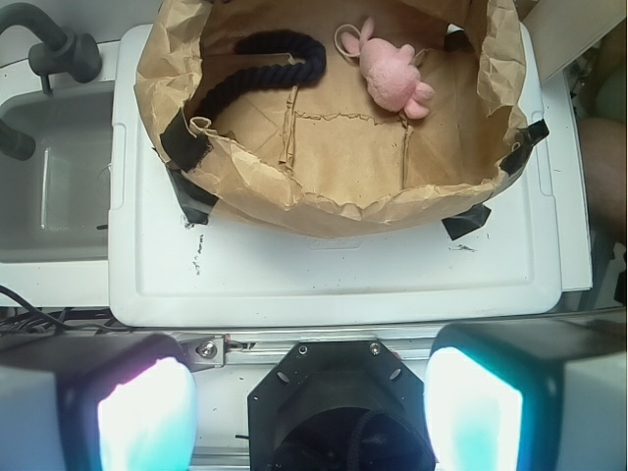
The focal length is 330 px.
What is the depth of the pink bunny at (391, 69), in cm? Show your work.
Real size ≈ 4.5 cm
Edges: (366, 84), (414, 57)
Size in the image = √((414 − 366)² + (84 − 57)²) = 55 px
Depth = focal length × real size / size in the image = 330 × 4.5 / 55 = 27.0 cm
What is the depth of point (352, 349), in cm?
26.6
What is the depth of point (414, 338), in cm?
27.8
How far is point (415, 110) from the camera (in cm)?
27.8
